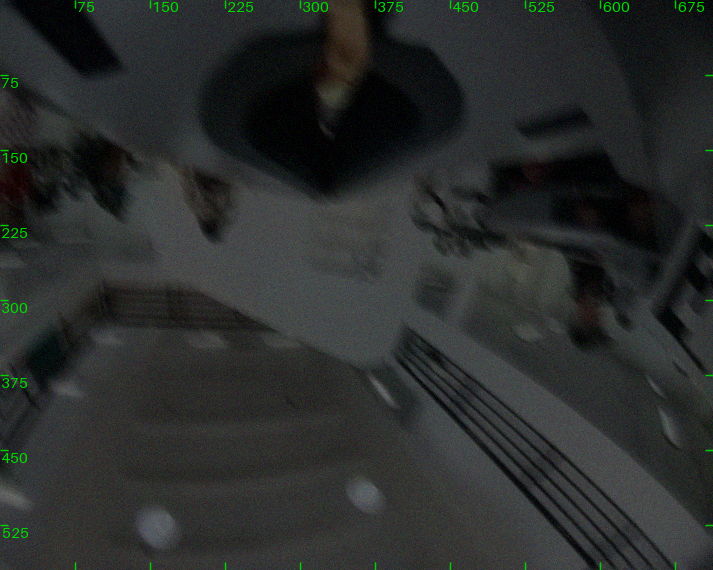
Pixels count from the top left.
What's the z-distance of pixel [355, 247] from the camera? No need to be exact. 290 centimeters
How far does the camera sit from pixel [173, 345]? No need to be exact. 510 centimeters
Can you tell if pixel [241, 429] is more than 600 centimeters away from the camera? no
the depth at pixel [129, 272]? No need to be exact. 259 centimeters
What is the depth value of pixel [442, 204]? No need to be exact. 272 centimeters
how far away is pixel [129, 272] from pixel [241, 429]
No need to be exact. 423 centimeters
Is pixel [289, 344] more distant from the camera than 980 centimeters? no
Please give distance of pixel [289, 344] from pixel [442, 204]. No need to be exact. 652 centimeters
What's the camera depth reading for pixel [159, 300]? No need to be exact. 310 centimeters
